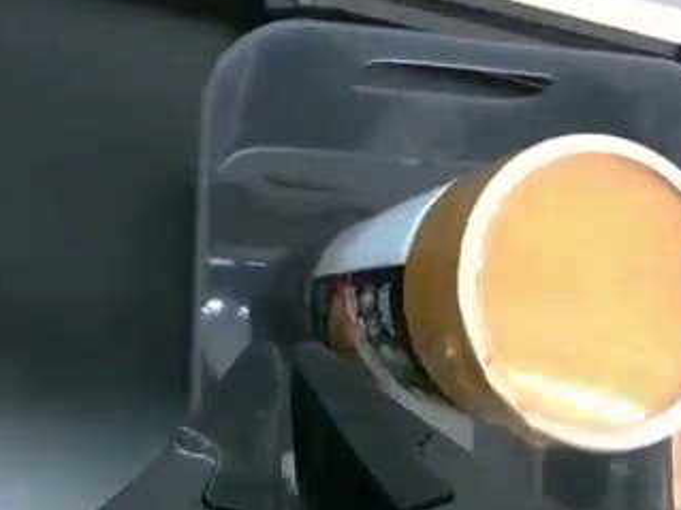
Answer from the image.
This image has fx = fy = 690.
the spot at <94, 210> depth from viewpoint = 22.0 centimetres.
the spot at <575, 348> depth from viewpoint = 12.0 centimetres.
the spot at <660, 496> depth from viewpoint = 26.6 centimetres.
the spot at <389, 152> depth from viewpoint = 24.1 centimetres.
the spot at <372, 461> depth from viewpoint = 7.0 centimetres.
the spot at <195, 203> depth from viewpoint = 23.0 centimetres.
